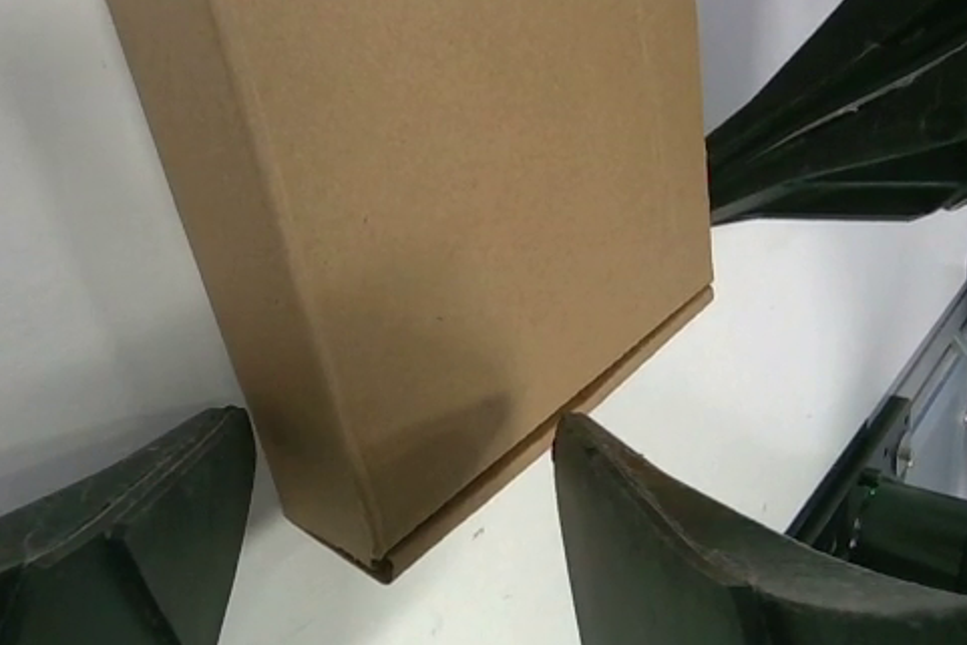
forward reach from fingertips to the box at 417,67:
33 millimetres
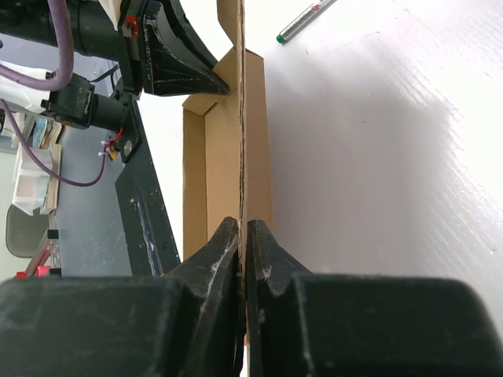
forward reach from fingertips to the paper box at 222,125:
197 millimetres
